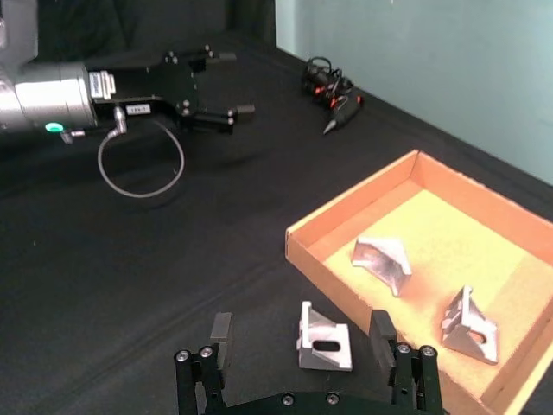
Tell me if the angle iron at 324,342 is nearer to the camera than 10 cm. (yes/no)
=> no
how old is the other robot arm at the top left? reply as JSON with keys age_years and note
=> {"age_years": null, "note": "can't tell the arm's age from a photo"}
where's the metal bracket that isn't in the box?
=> It's on the black cloth next to the open box, just in front of the gripper's fingers.
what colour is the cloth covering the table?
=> The table cloth is black.
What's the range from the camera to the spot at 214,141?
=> 46.4 cm
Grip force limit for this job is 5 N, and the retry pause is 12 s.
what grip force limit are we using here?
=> The grip force limit is 5 N.
